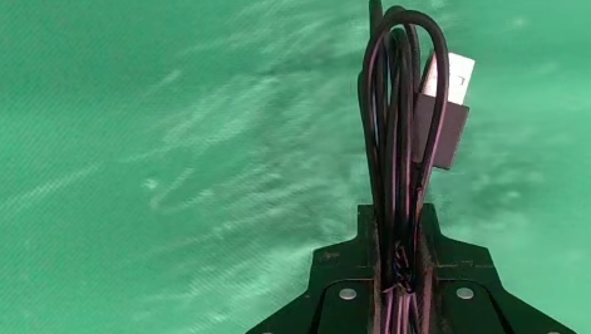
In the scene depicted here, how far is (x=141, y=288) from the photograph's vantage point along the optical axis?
0.608ft

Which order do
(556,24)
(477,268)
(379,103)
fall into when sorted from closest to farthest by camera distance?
1. (477,268)
2. (379,103)
3. (556,24)

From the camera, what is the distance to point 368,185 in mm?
182

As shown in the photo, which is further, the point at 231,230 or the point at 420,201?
the point at 231,230

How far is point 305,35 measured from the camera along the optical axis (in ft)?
0.591

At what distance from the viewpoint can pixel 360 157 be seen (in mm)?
182

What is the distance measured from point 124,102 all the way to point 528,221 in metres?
0.140

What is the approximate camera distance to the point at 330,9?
180mm

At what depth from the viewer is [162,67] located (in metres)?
0.181

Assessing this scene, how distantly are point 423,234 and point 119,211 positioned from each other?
0.101 metres

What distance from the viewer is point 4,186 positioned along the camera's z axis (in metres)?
0.184

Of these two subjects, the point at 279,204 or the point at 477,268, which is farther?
the point at 279,204

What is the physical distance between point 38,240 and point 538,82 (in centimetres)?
17.2

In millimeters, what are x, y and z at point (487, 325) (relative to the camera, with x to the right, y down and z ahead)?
(35, 29, 95)

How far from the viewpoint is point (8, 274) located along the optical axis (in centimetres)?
18.6

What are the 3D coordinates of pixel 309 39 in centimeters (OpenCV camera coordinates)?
(0.5, -4.0, 18.0)

